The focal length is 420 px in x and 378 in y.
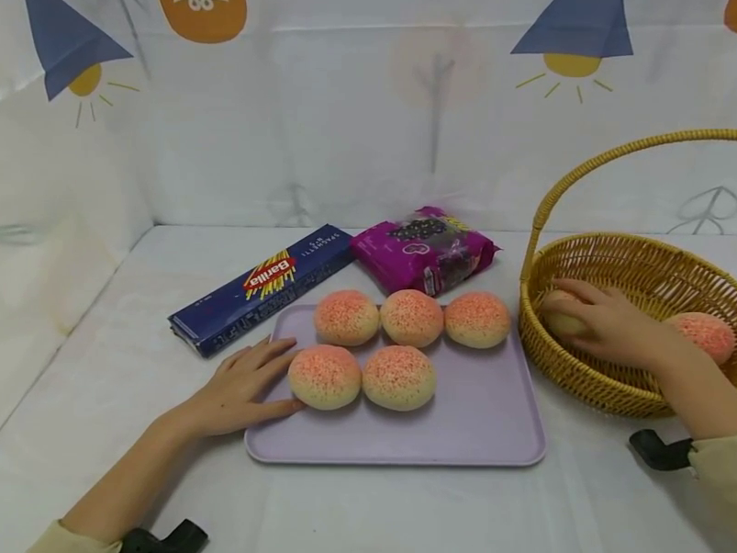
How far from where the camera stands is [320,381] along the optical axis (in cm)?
41.1

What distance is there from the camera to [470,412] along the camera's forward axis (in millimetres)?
440

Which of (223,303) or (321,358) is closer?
(321,358)

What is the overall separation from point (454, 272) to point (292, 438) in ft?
0.982

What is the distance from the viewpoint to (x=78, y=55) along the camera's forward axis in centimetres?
48.7

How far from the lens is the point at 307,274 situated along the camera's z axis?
1.895 ft

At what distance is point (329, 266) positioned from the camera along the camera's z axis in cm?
59.9

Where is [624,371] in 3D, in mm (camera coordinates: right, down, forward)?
(288, 119, 461)

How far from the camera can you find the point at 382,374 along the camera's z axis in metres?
0.413

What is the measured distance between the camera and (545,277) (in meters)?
0.551

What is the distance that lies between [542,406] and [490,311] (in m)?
0.126

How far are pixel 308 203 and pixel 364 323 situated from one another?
278mm

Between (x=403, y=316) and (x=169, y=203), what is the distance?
0.453 metres

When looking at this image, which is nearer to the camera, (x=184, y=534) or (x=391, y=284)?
(x=184, y=534)

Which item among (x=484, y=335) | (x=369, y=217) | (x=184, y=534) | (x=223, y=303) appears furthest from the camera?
(x=369, y=217)

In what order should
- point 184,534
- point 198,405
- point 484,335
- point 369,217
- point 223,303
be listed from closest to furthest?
point 184,534, point 198,405, point 484,335, point 223,303, point 369,217

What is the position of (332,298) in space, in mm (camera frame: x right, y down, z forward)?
(-42, 28, 489)

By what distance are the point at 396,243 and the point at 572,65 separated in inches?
12.37

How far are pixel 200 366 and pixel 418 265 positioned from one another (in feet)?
0.974

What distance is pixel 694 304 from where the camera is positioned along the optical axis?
51.1 cm

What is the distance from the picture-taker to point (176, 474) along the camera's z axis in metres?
0.402

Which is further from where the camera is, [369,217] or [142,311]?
[369,217]

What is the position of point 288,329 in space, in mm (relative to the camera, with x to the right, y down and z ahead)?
(-101, 73, 534)
